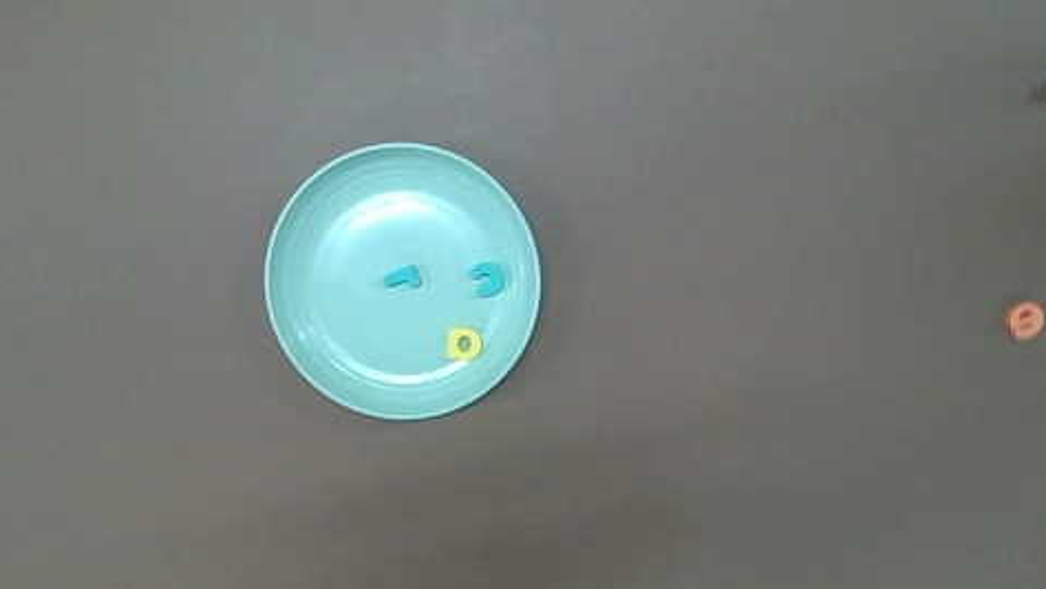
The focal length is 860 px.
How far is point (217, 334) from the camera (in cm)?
64.6
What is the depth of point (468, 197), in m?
0.617
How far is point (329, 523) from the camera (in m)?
0.671
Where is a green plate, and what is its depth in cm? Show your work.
Location: (402, 281)
Opposite edges: (265, 281), (539, 281)
Size in the image = 539 − 265 = 274 px
Actual size ≈ 19.7 cm
Distance = focal length × actual size ÷ size in the image = 860 × 19.7 ÷ 274 = 61.8 cm
